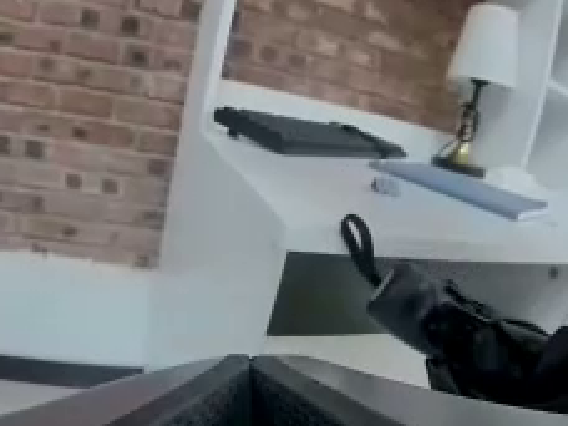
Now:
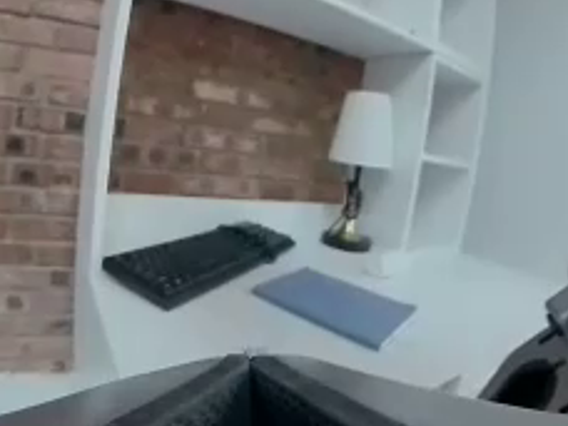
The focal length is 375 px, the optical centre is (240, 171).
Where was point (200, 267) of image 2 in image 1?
[315, 135]
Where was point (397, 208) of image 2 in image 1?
[517, 133]
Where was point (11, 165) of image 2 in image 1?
[123, 46]
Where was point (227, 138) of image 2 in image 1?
[341, 47]
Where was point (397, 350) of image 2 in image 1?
[535, 225]
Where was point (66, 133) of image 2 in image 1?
[181, 19]
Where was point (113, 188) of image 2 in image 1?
[225, 76]
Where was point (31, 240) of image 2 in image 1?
[134, 123]
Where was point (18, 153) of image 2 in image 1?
[132, 34]
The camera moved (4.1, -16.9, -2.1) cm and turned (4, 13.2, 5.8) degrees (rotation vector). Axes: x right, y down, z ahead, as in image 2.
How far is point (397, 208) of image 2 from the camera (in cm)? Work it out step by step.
Match in image 1: (517, 133)
Lens distortion: too large to triangulate
Depth ~ 88.9 cm
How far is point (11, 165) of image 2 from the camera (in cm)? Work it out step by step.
Match in image 1: (123, 46)
Lens distortion: too large to triangulate
Depth ~ 72.0 cm
